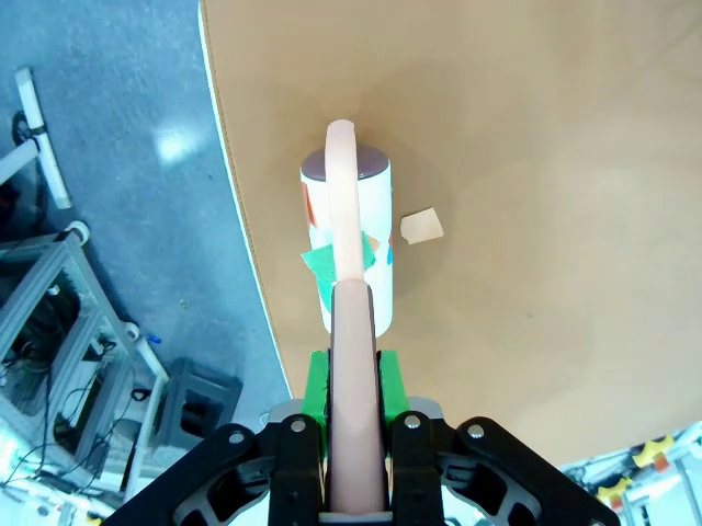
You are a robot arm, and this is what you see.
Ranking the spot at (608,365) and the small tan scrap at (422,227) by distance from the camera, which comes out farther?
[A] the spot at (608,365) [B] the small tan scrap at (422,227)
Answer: A
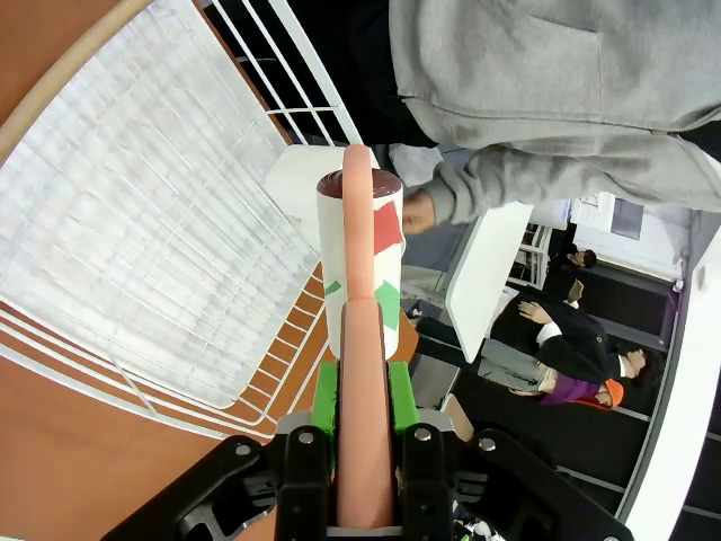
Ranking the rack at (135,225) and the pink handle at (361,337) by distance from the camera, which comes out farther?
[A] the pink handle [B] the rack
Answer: B
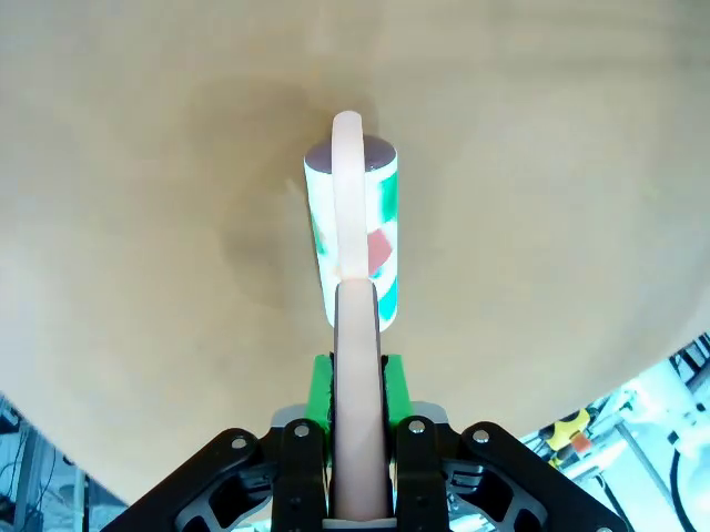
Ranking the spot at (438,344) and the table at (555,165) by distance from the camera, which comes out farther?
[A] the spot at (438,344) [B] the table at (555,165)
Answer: A
